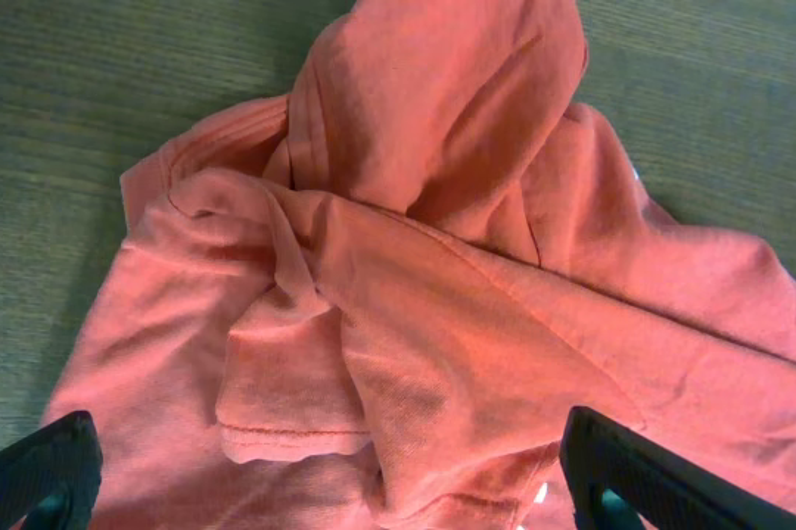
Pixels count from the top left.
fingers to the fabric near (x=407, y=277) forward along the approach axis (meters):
0.075
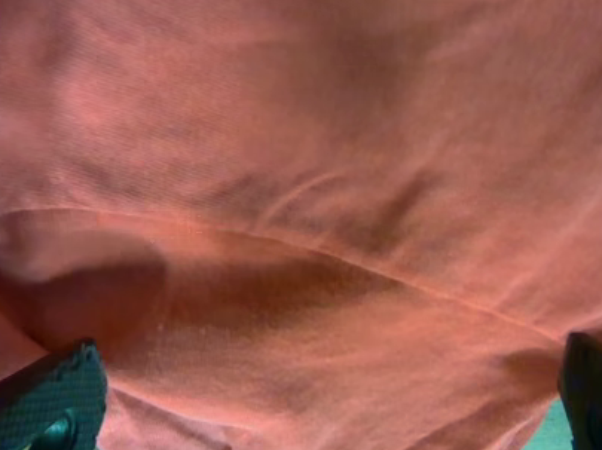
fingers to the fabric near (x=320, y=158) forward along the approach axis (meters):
0.041
